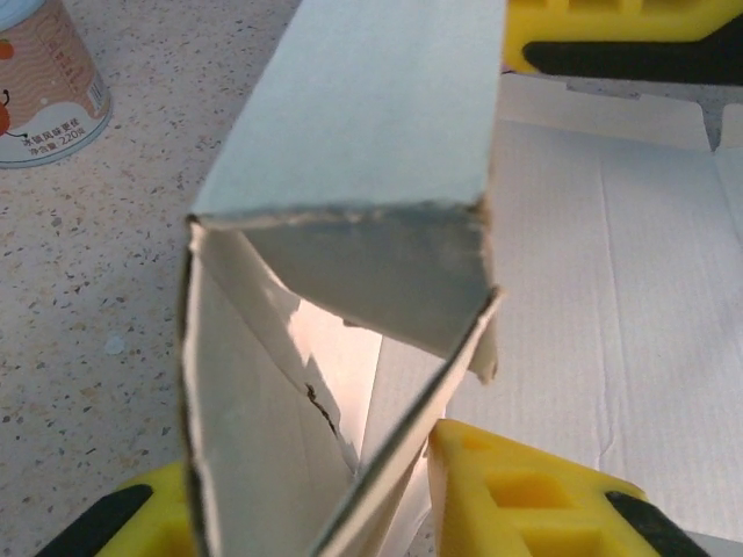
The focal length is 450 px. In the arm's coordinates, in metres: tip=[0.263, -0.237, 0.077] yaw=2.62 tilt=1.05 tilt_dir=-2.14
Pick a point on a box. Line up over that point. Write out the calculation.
Box: at (350, 139)
Where the gripper would land: (377, 443)
Gap right in the picture ≈ -0.006 m
Gap up in the picture ≈ 0.011 m
Picture right, in the arm's axes = (cos(yaw), sin(yaw)) = (cos(2.62), sin(2.62)) = (-0.867, 0.498)
Picture up, in the arm's axes = (-sin(yaw), cos(yaw)) = (-0.498, -0.867)
Move = gap right × picture right + gap up × picture up = -0.006 × (-0.867, 0.498) + 0.011 × (-0.498, -0.867) = (0.000, -0.013) m
Target = tip + move = (0.263, -0.237) + (0.000, -0.013) = (0.263, -0.250) m
Distance to move = √(0.000² + (-0.013)²) = 0.013 m
Lined up before moving (within 0.02 m)? 0.013 < 0.02, so yes
